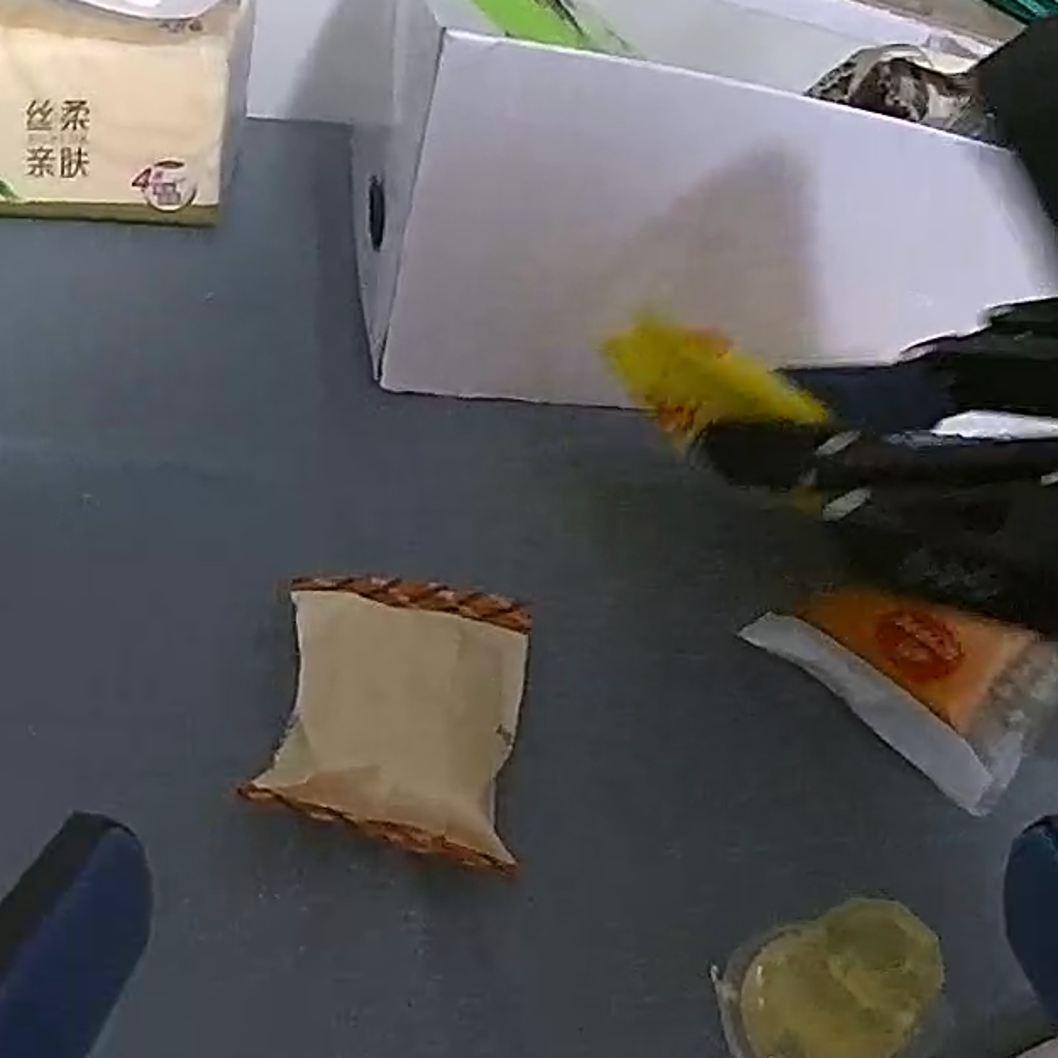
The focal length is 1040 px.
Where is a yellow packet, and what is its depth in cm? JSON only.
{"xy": [706, 373], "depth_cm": 26.6}
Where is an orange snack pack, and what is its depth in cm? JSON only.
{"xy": [918, 652], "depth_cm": 27.3}
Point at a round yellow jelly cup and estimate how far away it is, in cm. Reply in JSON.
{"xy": [833, 991], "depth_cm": 19.2}
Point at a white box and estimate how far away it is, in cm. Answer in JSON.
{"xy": [689, 229], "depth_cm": 30.4}
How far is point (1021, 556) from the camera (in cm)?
18.3
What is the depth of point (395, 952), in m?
0.188
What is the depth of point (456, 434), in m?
0.314
